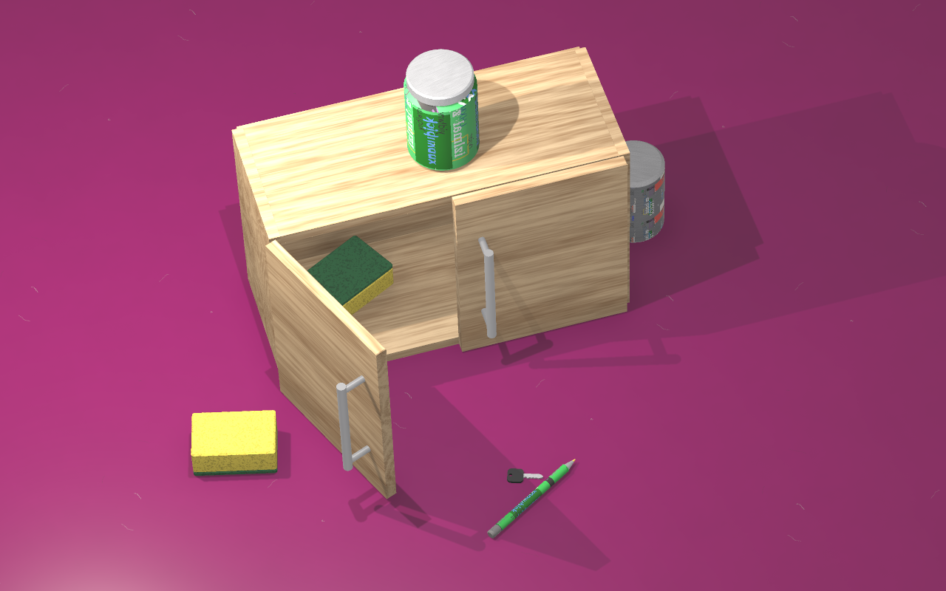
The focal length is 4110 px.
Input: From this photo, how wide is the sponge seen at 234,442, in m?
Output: 0.10
